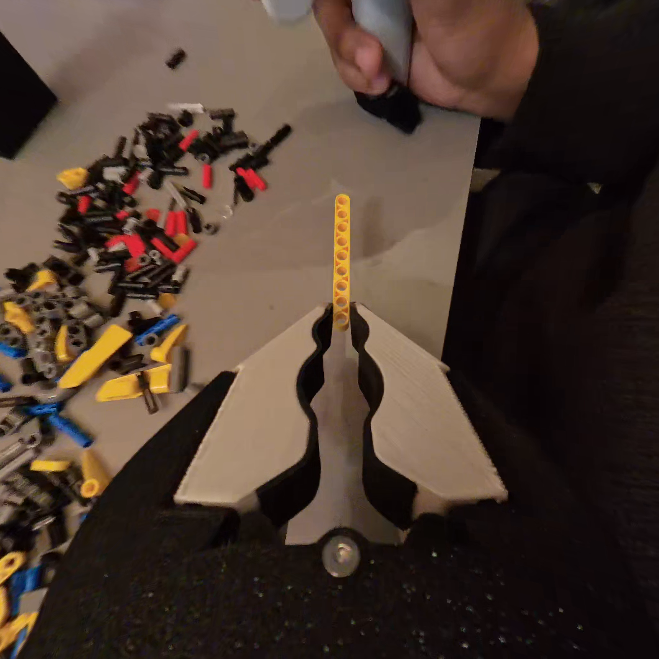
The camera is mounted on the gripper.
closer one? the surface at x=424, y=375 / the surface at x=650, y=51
the surface at x=424, y=375
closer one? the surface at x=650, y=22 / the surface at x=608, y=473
the surface at x=608, y=473
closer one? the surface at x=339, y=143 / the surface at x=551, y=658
the surface at x=551, y=658
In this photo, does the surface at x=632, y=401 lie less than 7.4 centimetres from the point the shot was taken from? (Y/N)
N
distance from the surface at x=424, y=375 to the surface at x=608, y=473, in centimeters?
10.0 centimetres
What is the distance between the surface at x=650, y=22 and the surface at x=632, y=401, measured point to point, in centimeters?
21.7 centimetres
